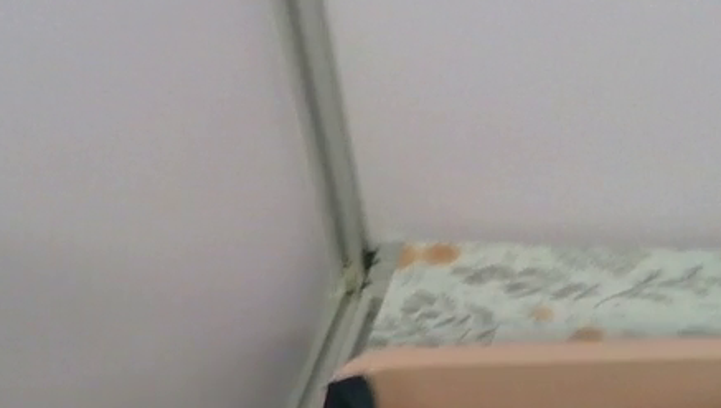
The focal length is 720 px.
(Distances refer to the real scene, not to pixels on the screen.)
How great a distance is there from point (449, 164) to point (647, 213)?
15.0cm

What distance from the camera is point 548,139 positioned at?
1.834 feet

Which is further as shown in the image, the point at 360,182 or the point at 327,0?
the point at 360,182

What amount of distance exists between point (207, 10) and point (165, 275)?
0.154m

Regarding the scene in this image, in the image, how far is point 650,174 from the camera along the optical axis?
0.556 m

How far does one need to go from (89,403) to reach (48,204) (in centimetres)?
9.5

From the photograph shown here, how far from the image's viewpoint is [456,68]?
545 mm

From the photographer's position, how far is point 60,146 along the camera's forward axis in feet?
0.956

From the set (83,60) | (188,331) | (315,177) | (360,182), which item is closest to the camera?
(83,60)

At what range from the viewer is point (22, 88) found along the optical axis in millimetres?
270

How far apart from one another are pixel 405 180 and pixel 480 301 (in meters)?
0.121

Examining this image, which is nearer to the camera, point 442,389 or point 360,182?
point 442,389

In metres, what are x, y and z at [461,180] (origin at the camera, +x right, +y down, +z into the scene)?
(0.078, -0.017, 0.597)

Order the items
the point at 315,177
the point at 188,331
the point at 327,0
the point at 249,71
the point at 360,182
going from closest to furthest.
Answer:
the point at 188,331
the point at 249,71
the point at 327,0
the point at 315,177
the point at 360,182

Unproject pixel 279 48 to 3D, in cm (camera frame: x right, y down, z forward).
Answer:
(-5.8, -10.8, 51.1)

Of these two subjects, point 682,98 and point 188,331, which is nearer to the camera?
point 188,331

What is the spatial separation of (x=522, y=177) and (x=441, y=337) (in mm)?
145

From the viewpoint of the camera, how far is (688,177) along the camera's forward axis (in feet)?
1.805

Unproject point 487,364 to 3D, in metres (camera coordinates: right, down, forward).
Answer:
(0.052, 0.067, 0.305)

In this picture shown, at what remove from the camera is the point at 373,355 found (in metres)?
0.316

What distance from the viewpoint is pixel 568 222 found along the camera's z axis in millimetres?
595

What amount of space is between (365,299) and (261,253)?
5.29 inches

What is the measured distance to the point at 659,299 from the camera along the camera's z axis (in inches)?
20.89
